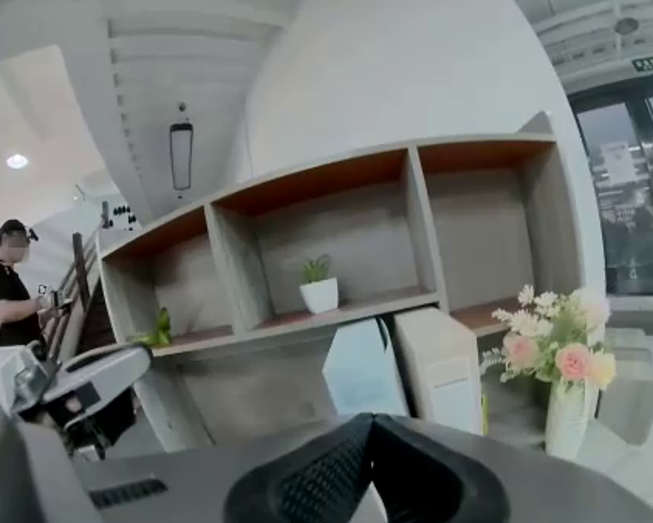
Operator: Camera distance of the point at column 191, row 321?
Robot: 52 centimetres
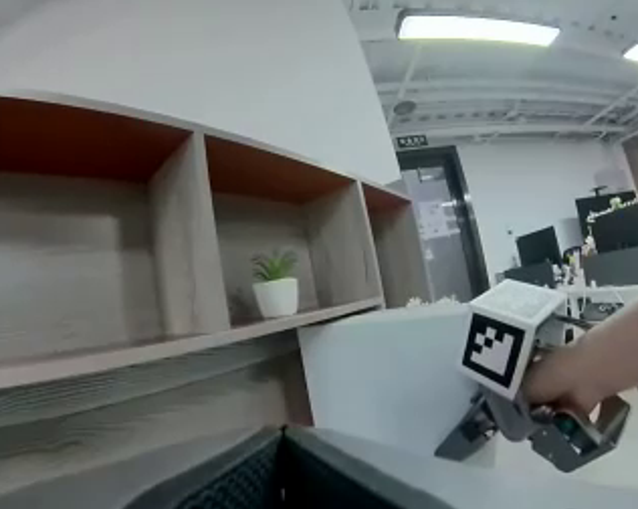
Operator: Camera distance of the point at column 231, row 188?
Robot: 45 centimetres
